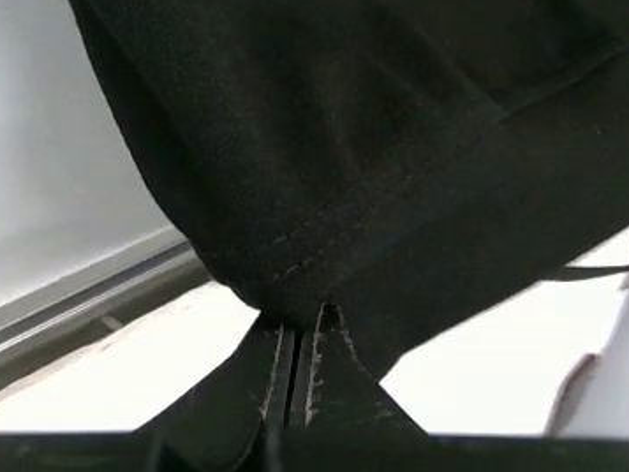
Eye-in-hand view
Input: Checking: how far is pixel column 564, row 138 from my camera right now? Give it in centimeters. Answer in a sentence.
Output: That's 24.3 cm.
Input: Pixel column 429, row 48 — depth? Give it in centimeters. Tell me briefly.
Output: Depth: 21.8 cm.
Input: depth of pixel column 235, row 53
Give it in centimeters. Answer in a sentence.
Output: Its depth is about 17.1 cm.
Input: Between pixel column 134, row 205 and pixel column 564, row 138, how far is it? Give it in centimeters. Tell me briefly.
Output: ~15.1 cm
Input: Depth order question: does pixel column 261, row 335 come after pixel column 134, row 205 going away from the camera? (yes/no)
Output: No
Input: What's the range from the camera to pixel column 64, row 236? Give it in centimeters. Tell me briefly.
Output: Around 21.9 cm.
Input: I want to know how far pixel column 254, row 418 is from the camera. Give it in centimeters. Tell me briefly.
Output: 8.4 cm or so.
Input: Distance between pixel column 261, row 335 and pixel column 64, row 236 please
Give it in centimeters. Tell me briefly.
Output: About 12.3 cm apart.
